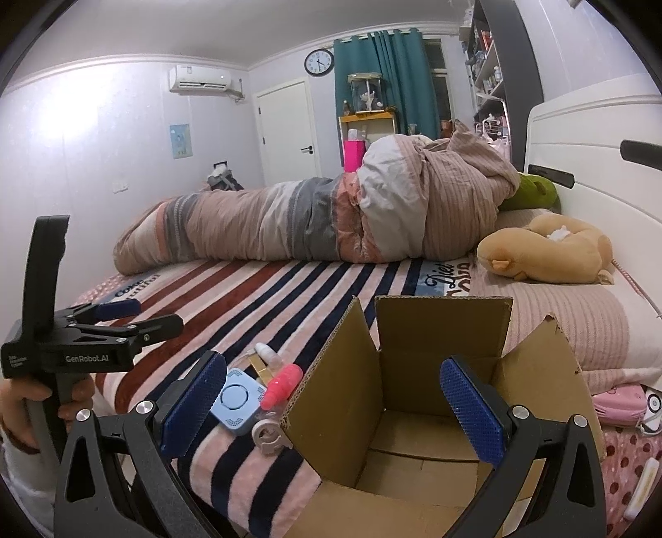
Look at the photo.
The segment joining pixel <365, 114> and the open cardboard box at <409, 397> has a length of 9.4 feet.
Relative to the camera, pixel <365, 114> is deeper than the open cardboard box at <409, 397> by 6.8 feet.
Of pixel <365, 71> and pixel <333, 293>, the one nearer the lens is pixel <333, 293>.
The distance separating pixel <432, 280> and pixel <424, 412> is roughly 1.3 feet.
